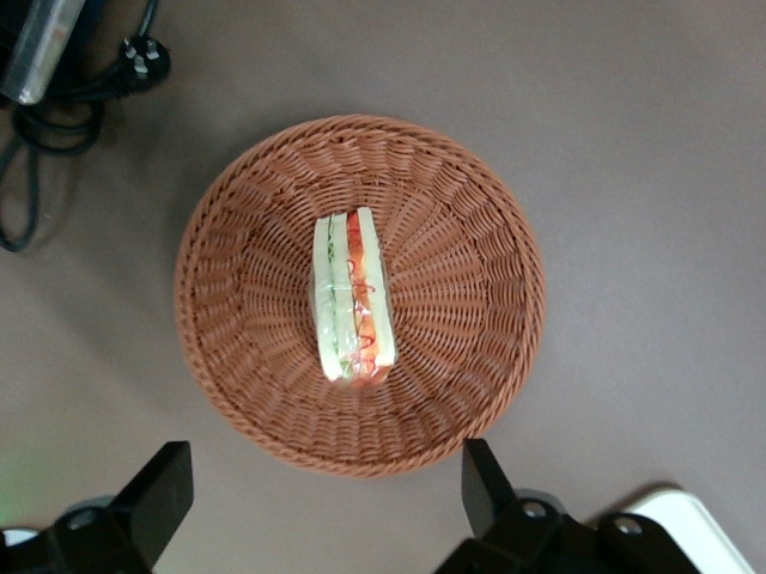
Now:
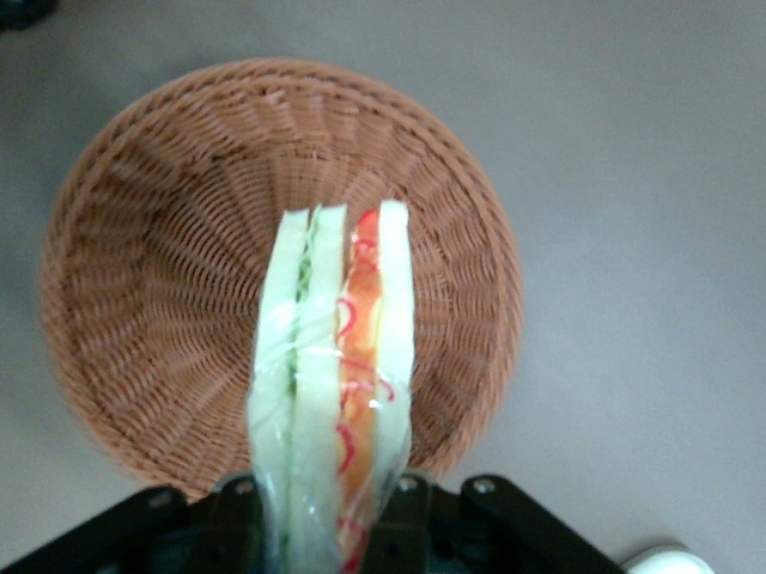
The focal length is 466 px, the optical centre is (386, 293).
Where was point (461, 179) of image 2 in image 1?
[495, 202]
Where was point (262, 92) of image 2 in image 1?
[340, 140]
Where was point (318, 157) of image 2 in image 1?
[380, 182]
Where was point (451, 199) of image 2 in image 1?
[487, 215]
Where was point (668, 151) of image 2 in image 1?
[661, 167]
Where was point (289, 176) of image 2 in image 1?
[356, 198]
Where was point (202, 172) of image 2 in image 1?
[288, 199]
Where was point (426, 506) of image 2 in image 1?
on the gripper
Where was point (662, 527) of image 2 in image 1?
[662, 472]
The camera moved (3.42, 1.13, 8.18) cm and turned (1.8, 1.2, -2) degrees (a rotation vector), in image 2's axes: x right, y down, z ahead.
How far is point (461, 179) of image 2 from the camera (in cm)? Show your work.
Same point in image 1: (495, 202)
Lens distortion: small
Corrected for the turn = (495, 202) rotated by (-1.8, -1.2, 2) degrees = (487, 221)
Parallax in y = 221 − 179 = 42 px
Pixels from centre = 221 − 293 = -72 px
Depth = (focal length × move down − pixels from centre × move ahead) ÷ parallax = (466 × 1.13 − (-72) × 8.18) ÷ 42 = (526.58 − (-588.96)) ÷ 42 = 1115.54 ÷ 42 = 26.6 cm
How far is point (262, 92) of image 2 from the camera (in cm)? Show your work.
Same point in image 1: (340, 140)
Lens distortion: small
Corrected for the turn = (340, 140) rotated by (-1.8, -1.2, 2) degrees = (336, 154)
Parallax in x = 336 − 262 = 74 px
Pixels from centre = 336 − 386 = -50 px
Depth = (focal length × move right − pixels from centre × move ahead) ÷ parallax = (466 × 3.42 − (-50) × 8.18) ÷ 74 = (1593.72 − (-409)) ÷ 74 = 2002.72 ÷ 74 = 27.1 cm
